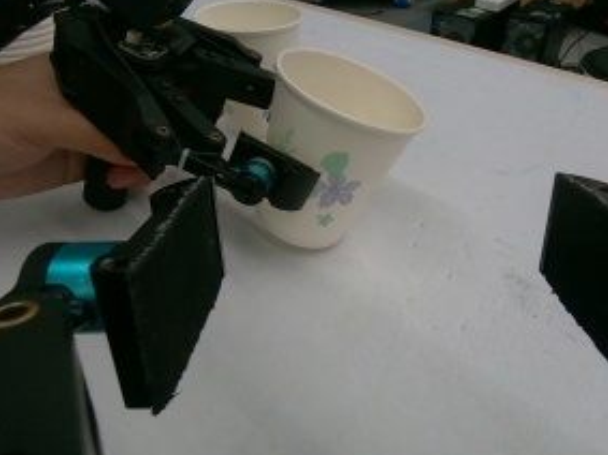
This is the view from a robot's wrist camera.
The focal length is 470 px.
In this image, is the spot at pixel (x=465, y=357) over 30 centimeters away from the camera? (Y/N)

N

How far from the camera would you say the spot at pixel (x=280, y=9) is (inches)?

Depth: 13.2 inches.

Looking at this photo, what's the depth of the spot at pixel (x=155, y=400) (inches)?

The camera is 3.0 inches from the spot at pixel (x=155, y=400).

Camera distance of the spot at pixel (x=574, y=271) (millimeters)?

It's 94 millimeters away.

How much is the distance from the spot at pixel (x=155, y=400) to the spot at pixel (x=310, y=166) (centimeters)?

Roughly 15.1 centimeters.

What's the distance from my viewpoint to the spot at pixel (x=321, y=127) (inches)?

Maybe 8.0 inches.

